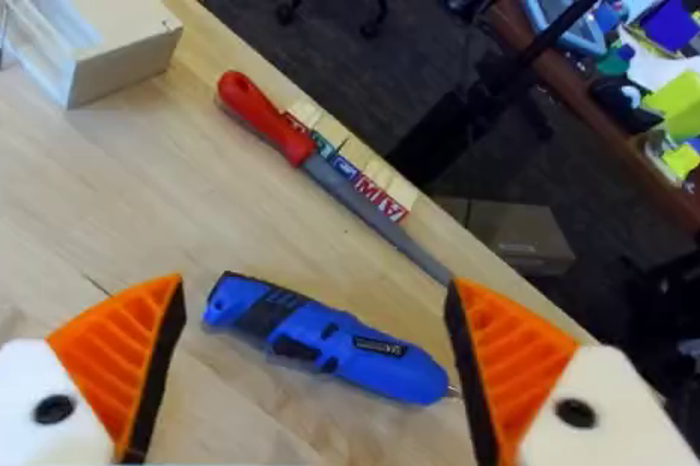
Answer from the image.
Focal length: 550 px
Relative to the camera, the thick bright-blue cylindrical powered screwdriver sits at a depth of 392 millimeters.
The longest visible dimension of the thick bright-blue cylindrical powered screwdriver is 204 millimeters.
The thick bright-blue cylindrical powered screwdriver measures 48 millimeters across.
